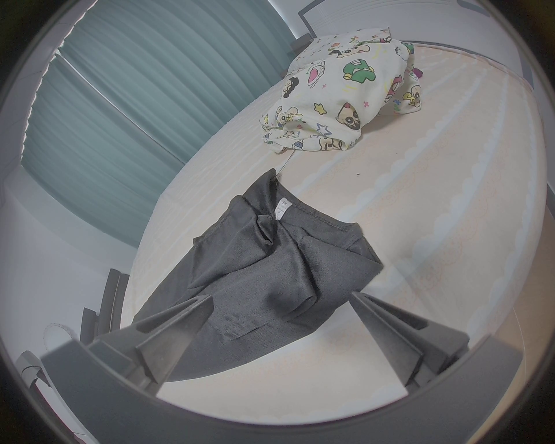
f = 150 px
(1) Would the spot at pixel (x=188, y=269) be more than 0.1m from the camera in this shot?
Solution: Yes
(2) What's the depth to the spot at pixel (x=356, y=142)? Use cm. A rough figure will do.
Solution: 19cm
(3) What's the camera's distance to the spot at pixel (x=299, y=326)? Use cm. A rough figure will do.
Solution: 11cm
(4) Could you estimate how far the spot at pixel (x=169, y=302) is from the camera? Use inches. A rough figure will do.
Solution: 9in
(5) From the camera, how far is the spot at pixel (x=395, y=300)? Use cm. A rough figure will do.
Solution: 9cm
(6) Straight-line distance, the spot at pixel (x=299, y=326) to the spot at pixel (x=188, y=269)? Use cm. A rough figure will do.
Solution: 23cm
